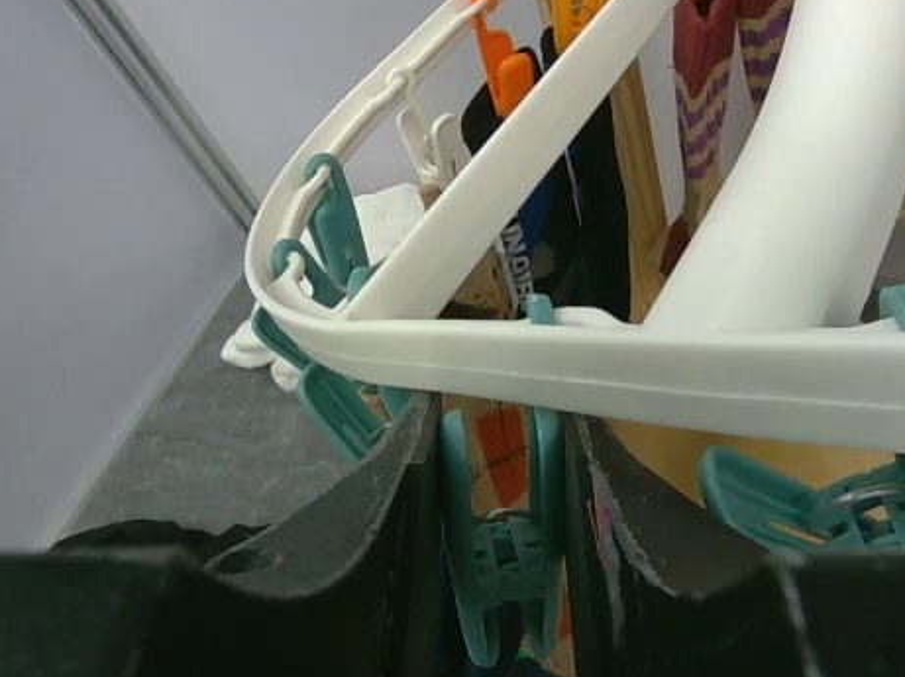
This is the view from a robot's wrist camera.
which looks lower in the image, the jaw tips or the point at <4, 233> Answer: the jaw tips
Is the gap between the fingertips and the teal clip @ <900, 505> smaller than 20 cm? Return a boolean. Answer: true
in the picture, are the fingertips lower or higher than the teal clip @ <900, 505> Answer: higher
